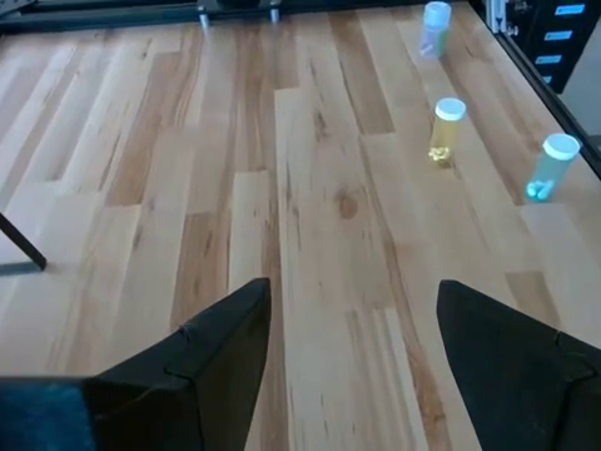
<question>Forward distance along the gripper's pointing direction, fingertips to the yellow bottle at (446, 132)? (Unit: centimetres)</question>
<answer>around 30.3 centimeters</answer>
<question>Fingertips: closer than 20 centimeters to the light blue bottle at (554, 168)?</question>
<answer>no</answer>
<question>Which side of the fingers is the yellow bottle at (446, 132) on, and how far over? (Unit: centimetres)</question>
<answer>10.5 centimeters to the right</answer>
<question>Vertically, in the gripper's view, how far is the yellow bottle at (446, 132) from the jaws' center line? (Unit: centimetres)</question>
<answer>1.0 centimeters up</answer>
